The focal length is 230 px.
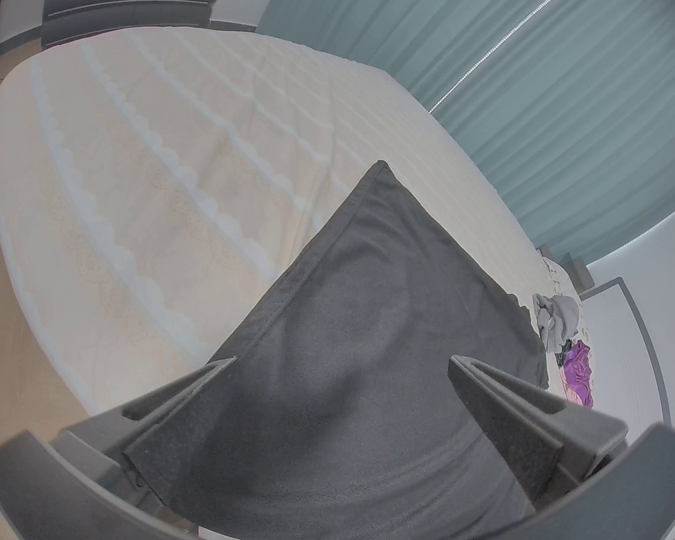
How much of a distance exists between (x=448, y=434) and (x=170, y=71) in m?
0.53

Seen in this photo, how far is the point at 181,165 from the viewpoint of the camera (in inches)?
6.34

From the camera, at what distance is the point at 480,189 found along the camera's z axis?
78.2cm

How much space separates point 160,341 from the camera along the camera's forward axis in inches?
4.56

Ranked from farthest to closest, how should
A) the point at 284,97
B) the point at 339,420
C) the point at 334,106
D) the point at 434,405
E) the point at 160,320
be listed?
the point at 334,106 > the point at 284,97 > the point at 434,405 > the point at 339,420 > the point at 160,320

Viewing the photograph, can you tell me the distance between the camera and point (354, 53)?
1206 millimetres

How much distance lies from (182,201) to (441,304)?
11.59 inches

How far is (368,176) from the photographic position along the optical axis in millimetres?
307

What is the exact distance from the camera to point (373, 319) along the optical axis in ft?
0.67

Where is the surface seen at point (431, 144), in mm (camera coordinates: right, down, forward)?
(302, -403, 638)

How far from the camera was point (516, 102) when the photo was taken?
93.0 centimetres

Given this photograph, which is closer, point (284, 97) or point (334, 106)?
point (284, 97)

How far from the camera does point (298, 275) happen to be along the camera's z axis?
181 millimetres

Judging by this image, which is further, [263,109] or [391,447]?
[263,109]

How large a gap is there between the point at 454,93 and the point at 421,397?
1646mm

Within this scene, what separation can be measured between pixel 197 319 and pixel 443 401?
23.7cm

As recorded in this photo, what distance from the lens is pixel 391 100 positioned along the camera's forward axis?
26.09 inches

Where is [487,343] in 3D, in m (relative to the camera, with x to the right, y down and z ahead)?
(0.224, 0.115, 0.298)

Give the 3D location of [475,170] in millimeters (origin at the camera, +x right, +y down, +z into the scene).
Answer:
(697, -492, 969)

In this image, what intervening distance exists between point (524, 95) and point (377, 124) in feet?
4.37

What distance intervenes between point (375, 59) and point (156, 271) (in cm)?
180.9

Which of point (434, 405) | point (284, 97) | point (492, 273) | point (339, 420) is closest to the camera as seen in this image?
point (339, 420)

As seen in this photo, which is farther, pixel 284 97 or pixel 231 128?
pixel 284 97
